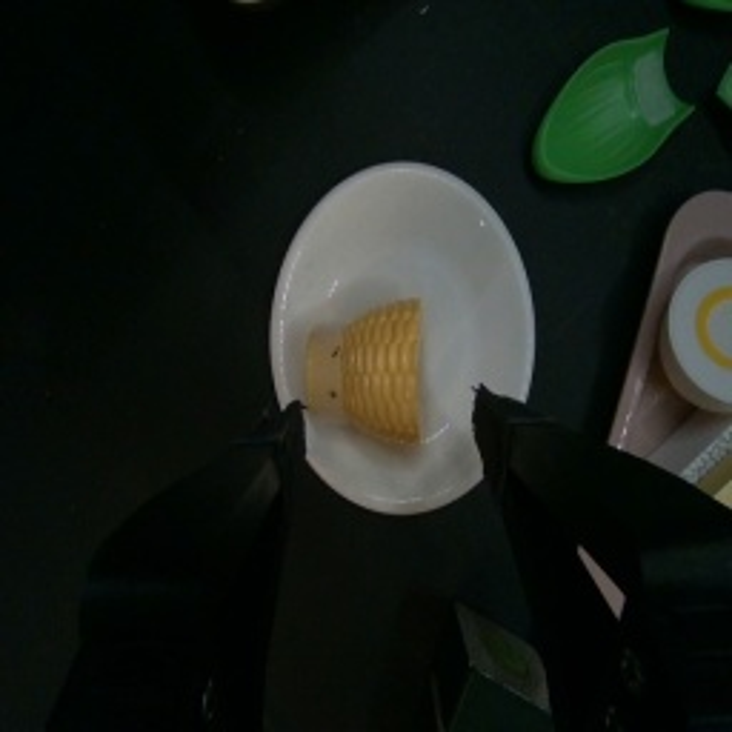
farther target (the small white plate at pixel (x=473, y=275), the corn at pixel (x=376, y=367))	the small white plate
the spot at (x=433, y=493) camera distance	0.176 m
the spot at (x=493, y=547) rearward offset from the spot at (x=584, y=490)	0.097 m
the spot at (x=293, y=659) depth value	0.190 m
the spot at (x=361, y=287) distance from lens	0.182 m
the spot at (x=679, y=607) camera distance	0.071 m
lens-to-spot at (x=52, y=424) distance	0.198 m
